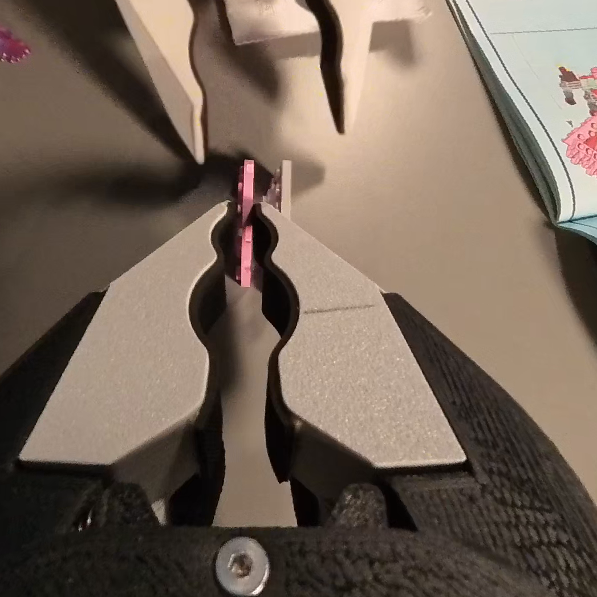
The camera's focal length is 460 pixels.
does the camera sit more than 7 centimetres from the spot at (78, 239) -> yes
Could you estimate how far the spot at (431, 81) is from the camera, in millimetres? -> It's about 209 millimetres away.
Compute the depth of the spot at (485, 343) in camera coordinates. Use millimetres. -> The spot at (485, 343) sits about 183 millimetres away.
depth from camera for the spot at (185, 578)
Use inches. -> Depth: 2.0 inches.
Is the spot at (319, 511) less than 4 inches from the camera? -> no
